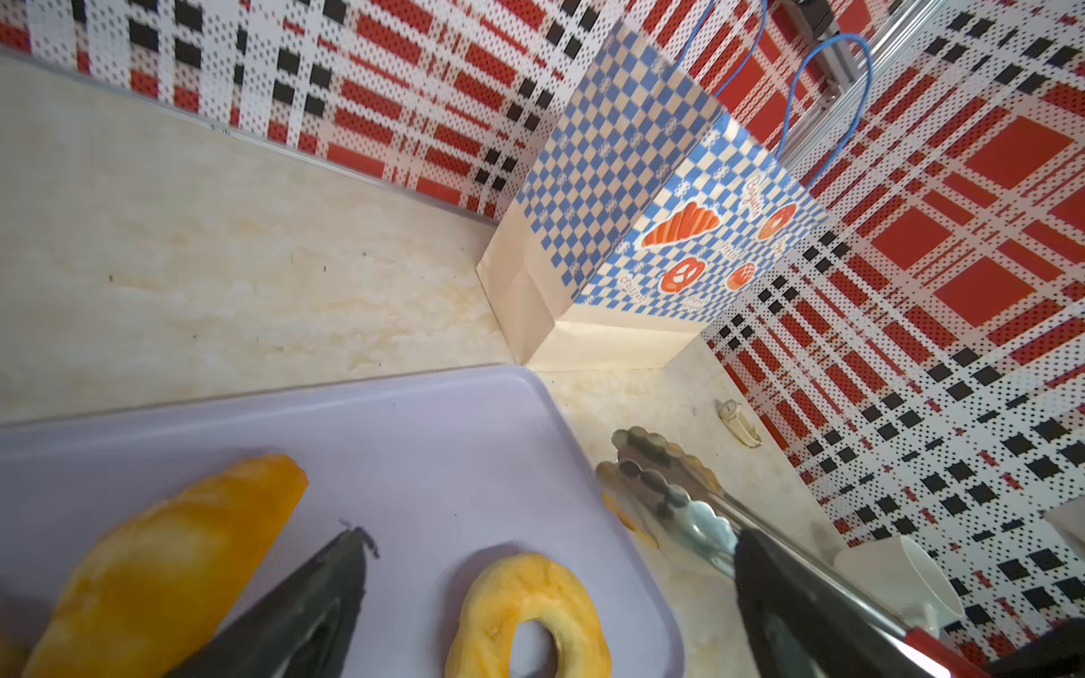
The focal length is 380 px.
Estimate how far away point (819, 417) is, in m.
0.664
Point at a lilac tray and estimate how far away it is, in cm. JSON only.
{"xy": [442, 460], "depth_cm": 28.5}
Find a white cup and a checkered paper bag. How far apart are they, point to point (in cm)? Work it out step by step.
White cup: pixel (890, 568), depth ≈ 43.9 cm
Checkered paper bag: pixel (657, 210), depth ≈ 29.9 cm
Difference across the image ≈ 46.1 cm
Depth difference = 43.9 - 29.9 = 14.0 cm
Straight-line distance = sqrt(difference across the image^2 + depth difference^2) = sqrt(46.1^2 + 14.0^2) = 48.2 cm
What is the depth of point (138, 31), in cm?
35.9
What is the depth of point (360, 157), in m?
0.507
